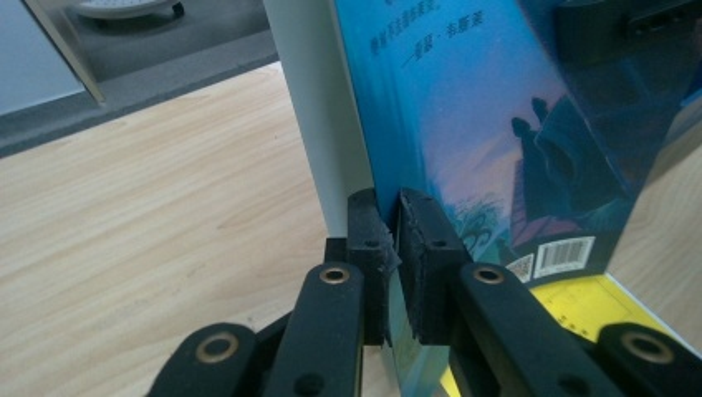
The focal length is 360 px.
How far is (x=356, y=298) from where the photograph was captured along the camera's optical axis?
0.064 meters

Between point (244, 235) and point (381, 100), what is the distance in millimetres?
217

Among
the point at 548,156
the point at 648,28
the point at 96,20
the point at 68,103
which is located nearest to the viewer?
the point at 648,28

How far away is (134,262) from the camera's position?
0.267 metres

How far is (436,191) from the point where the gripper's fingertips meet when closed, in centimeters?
3.4

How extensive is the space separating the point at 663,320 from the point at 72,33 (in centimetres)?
189.6

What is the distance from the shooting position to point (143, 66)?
1431 millimetres

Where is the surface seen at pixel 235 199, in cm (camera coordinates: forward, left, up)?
(30.3, 9.7, 0.0)

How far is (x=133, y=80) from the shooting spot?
138.1 centimetres

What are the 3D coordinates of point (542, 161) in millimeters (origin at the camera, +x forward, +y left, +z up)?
(169, -90, 18)

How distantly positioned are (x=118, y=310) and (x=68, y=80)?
1.315 metres

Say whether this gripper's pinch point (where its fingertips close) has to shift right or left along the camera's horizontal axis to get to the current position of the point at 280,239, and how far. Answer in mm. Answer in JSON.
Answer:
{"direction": "left", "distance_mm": 65}

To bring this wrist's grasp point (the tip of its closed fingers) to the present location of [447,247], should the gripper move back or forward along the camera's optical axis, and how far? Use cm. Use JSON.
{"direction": "back", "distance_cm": 3.9}

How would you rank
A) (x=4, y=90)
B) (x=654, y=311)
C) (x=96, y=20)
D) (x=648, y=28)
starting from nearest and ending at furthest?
(x=648, y=28) → (x=654, y=311) → (x=4, y=90) → (x=96, y=20)

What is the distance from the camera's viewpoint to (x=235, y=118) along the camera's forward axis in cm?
36.5

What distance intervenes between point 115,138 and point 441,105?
34.2cm

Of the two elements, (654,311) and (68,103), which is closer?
(654,311)

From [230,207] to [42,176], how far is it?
179 millimetres

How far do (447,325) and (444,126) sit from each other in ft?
0.247

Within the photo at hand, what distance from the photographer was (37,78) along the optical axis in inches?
44.52

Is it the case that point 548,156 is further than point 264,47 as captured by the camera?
No

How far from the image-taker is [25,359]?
22.6 cm

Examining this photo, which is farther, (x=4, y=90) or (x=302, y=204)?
(x=4, y=90)

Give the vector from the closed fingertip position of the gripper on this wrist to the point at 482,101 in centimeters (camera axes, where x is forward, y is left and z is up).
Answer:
(2.8, -4.2, 4.6)

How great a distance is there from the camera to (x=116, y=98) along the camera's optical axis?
1312mm

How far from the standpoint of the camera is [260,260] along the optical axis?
0.268 meters

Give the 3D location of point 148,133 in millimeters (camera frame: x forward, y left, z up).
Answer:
(350, 199, 64)
